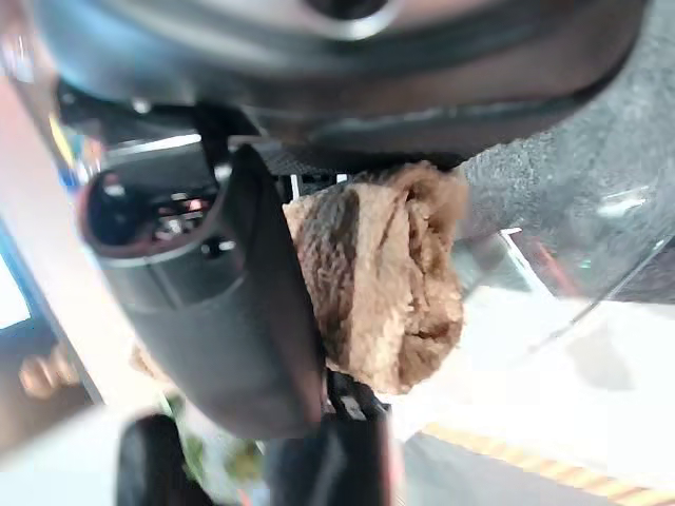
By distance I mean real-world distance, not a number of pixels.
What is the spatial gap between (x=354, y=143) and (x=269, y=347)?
5.0 cm

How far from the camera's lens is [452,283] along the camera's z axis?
3.24 inches

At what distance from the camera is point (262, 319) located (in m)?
0.07

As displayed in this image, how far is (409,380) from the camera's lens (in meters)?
0.09

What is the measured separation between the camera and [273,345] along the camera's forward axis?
0.08m

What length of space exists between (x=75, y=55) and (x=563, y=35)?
6.7cm

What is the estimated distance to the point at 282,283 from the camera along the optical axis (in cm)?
7.5

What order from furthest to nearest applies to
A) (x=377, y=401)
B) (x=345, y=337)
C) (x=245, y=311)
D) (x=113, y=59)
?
1. (x=377, y=401)
2. (x=345, y=337)
3. (x=245, y=311)
4. (x=113, y=59)

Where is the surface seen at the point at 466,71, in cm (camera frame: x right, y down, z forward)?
(2.0, -2.9, 4.9)

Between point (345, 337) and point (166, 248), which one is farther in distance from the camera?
point (345, 337)

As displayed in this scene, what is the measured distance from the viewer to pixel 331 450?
172 mm

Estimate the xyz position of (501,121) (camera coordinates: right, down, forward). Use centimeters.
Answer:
(2.8, -2.4, 5.4)

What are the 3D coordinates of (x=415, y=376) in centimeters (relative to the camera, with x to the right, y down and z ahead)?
(2.1, 3.0, 8.5)

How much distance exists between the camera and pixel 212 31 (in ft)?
0.14

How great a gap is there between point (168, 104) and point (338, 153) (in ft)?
0.11

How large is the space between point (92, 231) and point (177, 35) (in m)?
0.04

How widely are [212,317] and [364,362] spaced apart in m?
0.04

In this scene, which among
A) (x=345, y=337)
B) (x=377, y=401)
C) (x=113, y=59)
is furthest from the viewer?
(x=377, y=401)

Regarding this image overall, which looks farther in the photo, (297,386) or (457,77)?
(297,386)

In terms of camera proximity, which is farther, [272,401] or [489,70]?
[272,401]

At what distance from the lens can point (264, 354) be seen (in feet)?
0.26

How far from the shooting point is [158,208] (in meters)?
0.06

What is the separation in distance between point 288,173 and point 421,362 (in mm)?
60
